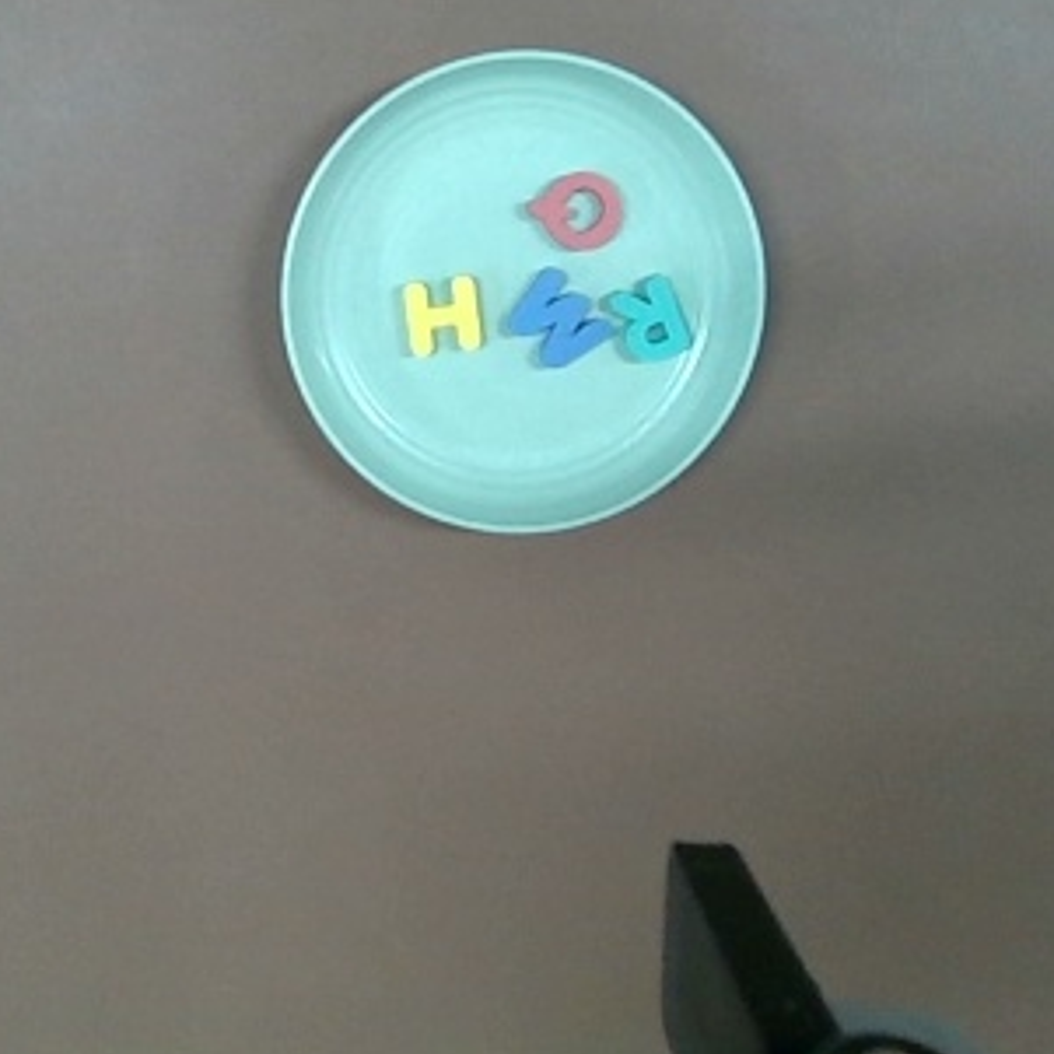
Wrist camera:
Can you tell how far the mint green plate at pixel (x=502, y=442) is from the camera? About 23.3 in.
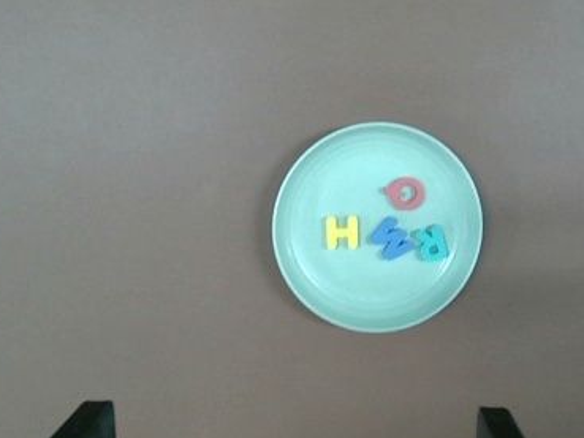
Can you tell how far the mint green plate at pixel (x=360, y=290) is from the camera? About 23.8 in.
